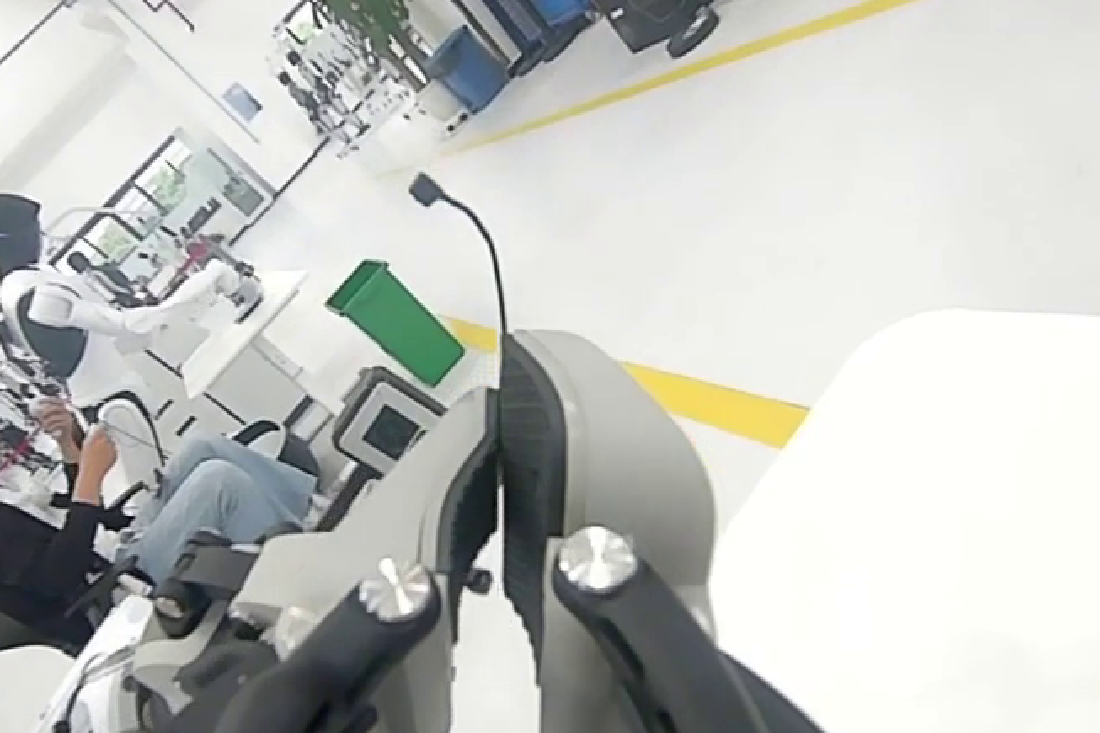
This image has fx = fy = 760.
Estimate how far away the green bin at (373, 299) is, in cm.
263.5
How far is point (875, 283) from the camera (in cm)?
154.4
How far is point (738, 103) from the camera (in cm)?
256.4
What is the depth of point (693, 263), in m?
2.075
